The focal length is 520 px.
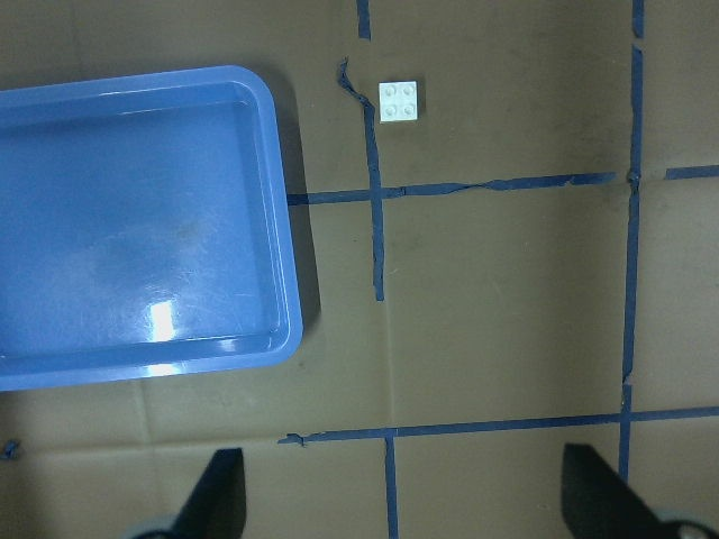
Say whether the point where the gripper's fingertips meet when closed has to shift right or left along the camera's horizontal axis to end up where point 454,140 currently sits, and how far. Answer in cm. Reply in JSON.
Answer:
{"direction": "right", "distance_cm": 7.2}

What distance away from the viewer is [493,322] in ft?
1.660

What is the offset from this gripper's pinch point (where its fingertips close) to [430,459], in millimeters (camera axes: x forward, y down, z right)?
(374, 137, 59)

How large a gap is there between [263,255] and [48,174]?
0.685 ft

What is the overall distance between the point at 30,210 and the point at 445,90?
0.397 metres

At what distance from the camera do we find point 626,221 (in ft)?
1.595

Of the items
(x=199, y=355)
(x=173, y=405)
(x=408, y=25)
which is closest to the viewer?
(x=408, y=25)

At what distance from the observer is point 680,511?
546mm

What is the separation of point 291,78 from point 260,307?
0.697ft

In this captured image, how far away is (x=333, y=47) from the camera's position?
0.457m

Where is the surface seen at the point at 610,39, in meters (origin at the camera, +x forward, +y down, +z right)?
(0.455, -0.201, 0.217)

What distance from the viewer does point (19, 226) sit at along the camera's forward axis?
0.488 m

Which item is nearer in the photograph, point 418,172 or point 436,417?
point 418,172

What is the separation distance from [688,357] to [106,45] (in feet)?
2.027

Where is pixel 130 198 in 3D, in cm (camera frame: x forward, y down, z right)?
(48.3, -6.6, -21.3)

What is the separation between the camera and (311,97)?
46.5 centimetres

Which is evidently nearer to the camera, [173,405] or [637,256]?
[637,256]

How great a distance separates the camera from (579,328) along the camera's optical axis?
0.507 meters

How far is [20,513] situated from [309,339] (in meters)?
0.367

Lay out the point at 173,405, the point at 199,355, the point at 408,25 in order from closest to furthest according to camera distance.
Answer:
the point at 408,25 → the point at 199,355 → the point at 173,405

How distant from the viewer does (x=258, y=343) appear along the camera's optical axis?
497mm

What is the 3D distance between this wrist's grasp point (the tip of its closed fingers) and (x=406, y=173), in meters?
0.351

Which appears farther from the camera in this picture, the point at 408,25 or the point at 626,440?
the point at 626,440

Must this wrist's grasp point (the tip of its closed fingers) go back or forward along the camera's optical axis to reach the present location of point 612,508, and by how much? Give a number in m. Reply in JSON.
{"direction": "back", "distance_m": 0.044}

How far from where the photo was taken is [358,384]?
519 mm

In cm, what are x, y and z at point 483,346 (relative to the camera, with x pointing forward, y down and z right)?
(51.1, 7.5, 11.9)

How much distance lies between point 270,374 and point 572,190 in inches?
13.26
